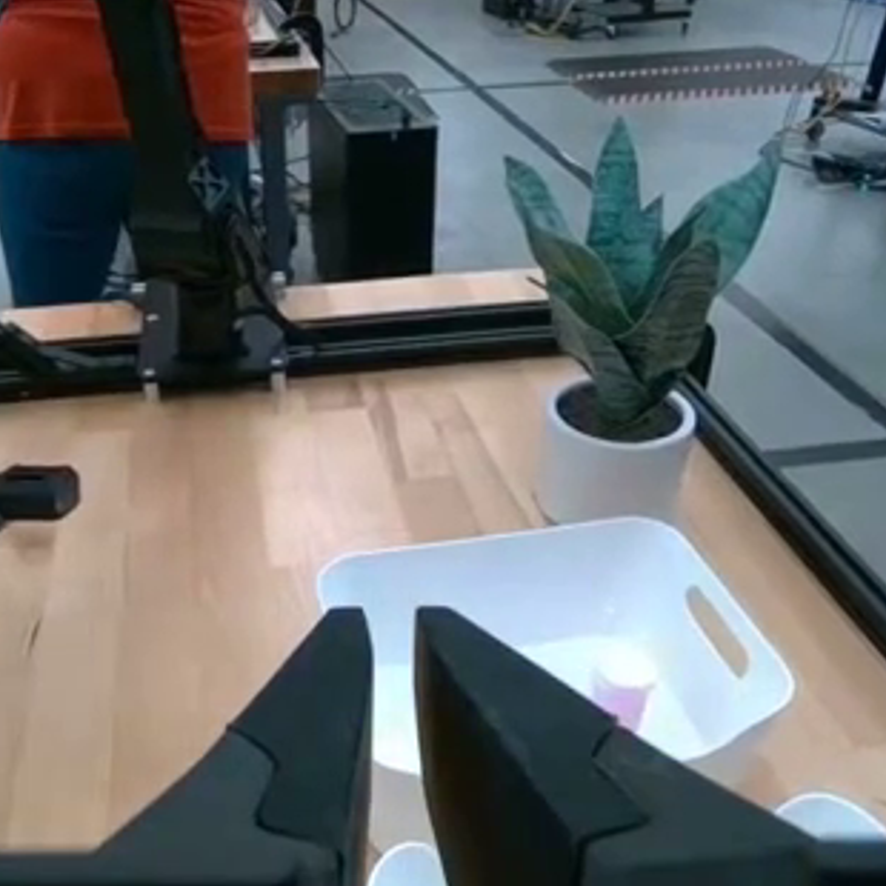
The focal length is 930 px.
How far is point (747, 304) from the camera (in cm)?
283.4
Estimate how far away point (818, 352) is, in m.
2.567
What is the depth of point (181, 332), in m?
0.772
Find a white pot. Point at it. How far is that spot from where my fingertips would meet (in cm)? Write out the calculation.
Where the fingertips would meet: pixel (402, 647), depth ≈ 10.9 cm
White pot: pixel (607, 478), depth ≈ 58.2 cm
Forward = object depth - fingertip depth = 58.2 - 10.9 = 47.3 cm
Right of the fingertips ≈ 17.5 cm
Down from the fingertips ≈ -2.5 cm
Distance = √(forward² + right² + down²) = √(47.3² + 17.5² + (-2.5)²) = 50.5 cm
